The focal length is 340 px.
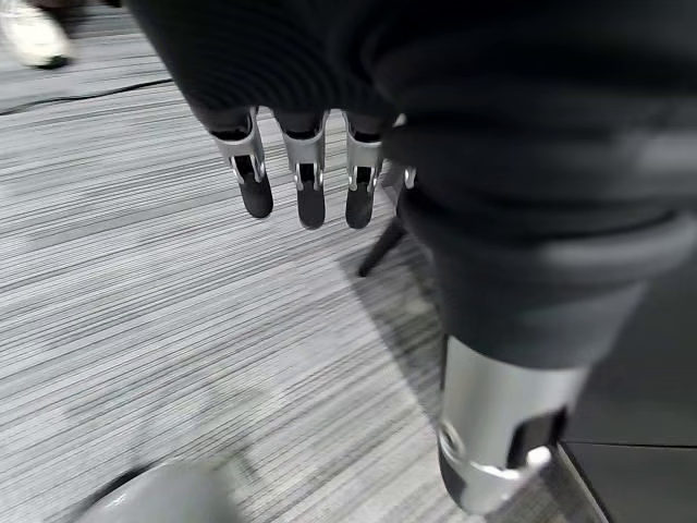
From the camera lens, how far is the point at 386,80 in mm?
55

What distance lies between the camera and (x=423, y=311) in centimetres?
69.6

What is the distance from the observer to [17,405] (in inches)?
18.12

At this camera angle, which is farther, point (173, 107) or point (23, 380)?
point (173, 107)

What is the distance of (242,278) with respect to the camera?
615 mm

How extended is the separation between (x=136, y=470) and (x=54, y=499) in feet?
0.325

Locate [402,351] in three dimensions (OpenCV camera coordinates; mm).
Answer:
(89, 131, 648)

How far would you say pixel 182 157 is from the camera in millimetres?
676

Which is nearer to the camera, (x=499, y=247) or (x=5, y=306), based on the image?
(x=499, y=247)

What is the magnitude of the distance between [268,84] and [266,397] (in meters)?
0.542

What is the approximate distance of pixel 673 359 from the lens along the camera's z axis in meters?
0.255

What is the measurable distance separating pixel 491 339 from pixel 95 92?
35.71 inches

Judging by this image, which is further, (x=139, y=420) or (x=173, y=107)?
(x=173, y=107)

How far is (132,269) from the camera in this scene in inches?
22.35

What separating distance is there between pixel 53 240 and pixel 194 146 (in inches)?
11.86

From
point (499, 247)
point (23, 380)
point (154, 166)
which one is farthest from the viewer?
point (154, 166)

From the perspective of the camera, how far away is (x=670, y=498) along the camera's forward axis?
289 mm

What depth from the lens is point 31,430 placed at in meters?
0.454

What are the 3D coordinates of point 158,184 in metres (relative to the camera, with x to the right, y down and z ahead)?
(-0.373, -0.187, 0.639)

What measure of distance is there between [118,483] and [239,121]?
1.809 feet

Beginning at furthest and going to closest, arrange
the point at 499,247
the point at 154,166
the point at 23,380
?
1. the point at 154,166
2. the point at 23,380
3. the point at 499,247

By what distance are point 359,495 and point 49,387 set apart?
1.572ft

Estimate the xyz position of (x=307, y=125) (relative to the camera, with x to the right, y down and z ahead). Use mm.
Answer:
(-17, -54, 116)
